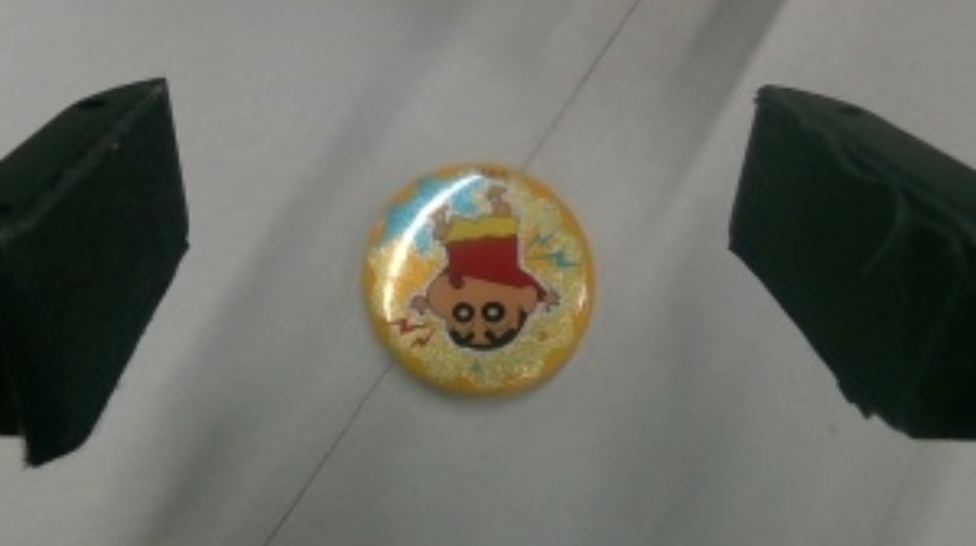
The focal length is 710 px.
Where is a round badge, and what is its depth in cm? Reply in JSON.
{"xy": [476, 261], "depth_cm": 13.3}
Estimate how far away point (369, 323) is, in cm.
13.5
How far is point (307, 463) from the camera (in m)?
0.129
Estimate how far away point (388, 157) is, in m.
0.143
